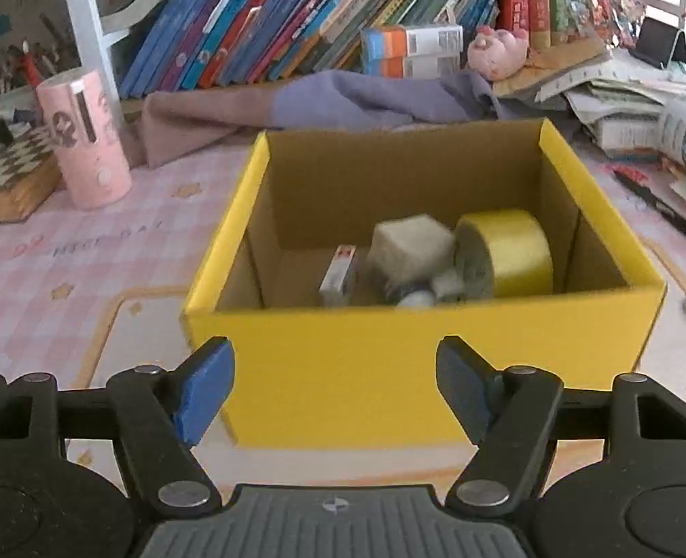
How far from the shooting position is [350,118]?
0.658 metres

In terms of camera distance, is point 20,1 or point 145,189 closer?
point 145,189

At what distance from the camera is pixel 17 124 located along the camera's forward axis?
2.641ft

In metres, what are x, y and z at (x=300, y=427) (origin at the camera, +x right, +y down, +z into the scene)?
(-0.024, 0.088, 0.289)

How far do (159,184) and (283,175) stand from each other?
0.856ft

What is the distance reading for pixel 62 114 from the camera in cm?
49.1

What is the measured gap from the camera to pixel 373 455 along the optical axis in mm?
299

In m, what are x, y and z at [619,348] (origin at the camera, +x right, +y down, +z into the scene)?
(0.148, 0.040, 0.242)

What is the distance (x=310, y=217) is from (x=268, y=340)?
223mm

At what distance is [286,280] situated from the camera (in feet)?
1.442

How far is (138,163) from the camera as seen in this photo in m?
0.651

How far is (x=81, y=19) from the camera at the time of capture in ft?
1.989

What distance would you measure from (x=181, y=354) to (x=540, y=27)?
728 mm

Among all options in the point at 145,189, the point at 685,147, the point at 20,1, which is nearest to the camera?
the point at 685,147

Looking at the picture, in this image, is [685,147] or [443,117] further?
[443,117]

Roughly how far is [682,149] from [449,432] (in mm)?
439

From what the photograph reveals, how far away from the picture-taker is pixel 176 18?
0.700 metres
